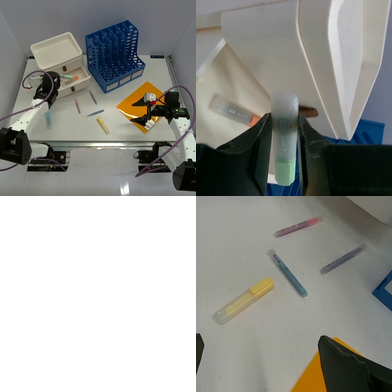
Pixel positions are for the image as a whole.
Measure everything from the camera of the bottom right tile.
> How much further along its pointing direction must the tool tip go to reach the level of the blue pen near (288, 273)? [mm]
It's 229 millimetres.
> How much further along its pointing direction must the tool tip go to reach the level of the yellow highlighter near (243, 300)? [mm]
It's 167 millimetres.
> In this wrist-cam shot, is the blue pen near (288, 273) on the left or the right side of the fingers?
It's right for the blue pen near (288, 273).
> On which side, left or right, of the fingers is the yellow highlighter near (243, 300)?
Left, that's it.
